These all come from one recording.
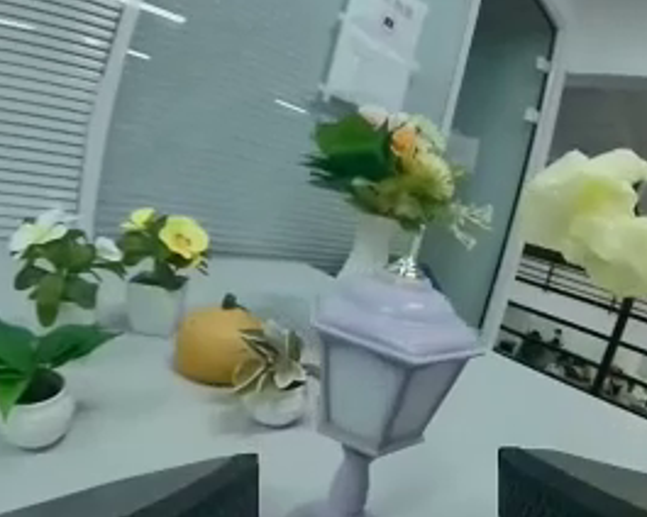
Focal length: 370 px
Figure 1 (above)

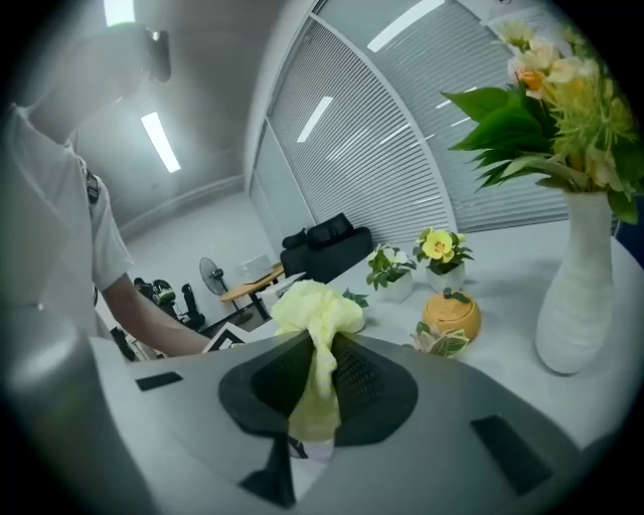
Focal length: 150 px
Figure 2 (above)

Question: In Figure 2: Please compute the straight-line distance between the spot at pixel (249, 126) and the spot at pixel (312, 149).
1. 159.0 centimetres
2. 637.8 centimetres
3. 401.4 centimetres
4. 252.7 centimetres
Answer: 1

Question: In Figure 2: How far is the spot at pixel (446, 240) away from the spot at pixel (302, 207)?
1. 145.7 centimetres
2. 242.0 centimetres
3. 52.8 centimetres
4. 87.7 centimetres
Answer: 1

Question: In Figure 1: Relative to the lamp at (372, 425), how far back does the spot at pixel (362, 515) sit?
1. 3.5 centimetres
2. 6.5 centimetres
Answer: 1

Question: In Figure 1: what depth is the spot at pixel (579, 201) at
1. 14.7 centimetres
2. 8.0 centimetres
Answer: 1

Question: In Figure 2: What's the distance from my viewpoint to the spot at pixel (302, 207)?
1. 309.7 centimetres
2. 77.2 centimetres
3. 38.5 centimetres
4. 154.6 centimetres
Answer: 4

